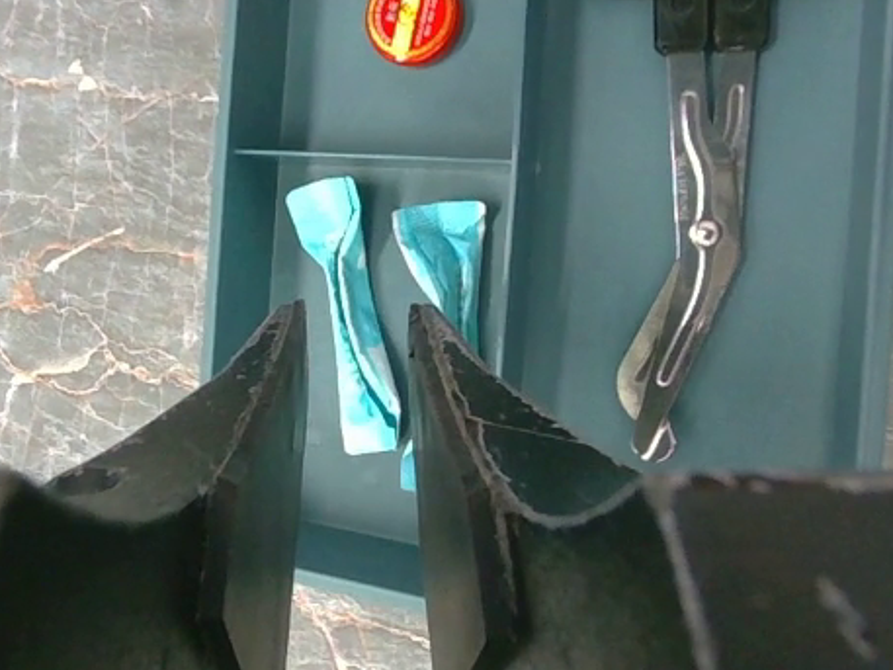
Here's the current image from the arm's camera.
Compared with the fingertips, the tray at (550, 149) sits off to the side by 0.049m to the right.
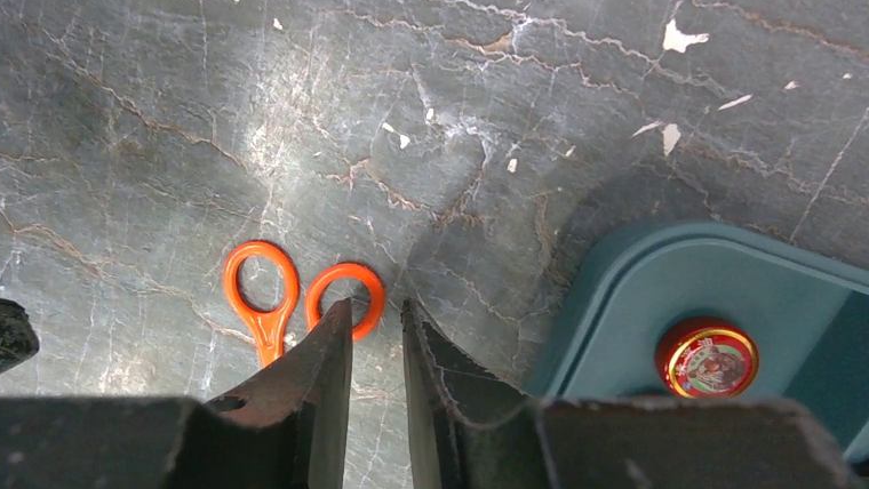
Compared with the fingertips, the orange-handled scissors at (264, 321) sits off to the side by 0.037m to the left.
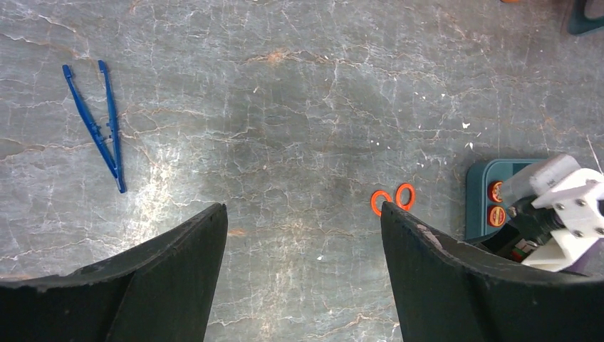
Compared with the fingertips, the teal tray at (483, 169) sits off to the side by 0.196m to the right.
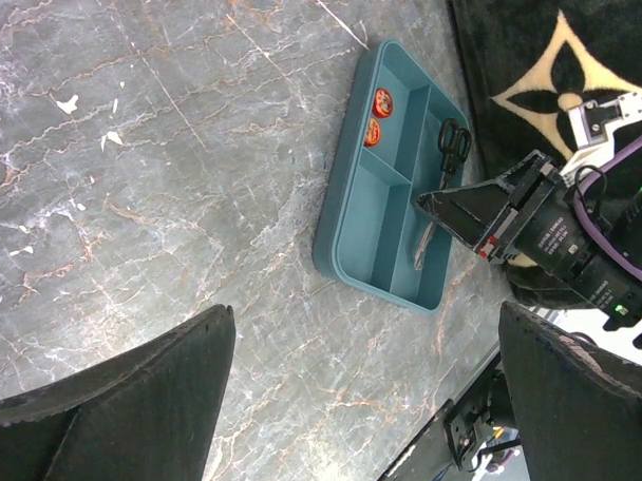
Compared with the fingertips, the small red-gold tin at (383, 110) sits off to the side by 0.016m to the right.
